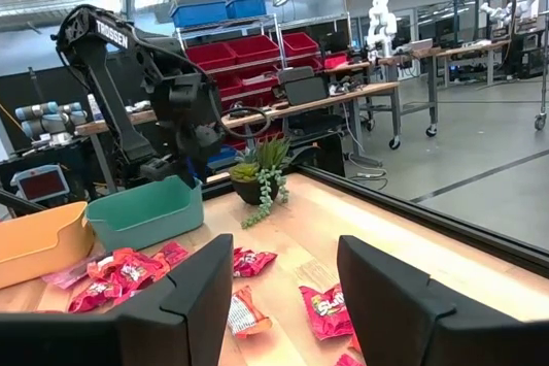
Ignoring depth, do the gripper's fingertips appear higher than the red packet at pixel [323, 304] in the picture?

yes

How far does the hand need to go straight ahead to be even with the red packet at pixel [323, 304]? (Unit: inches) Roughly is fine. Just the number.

7

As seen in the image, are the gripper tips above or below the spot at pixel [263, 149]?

below

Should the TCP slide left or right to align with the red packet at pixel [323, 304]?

right

